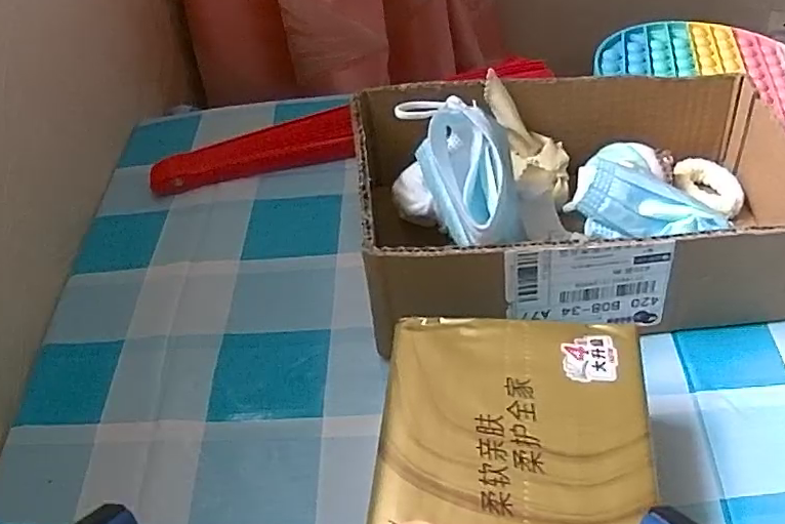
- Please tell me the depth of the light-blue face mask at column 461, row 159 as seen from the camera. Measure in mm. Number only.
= 324
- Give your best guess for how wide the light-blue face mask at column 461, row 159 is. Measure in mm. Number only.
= 39
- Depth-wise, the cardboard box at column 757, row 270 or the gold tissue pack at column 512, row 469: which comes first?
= gold tissue pack
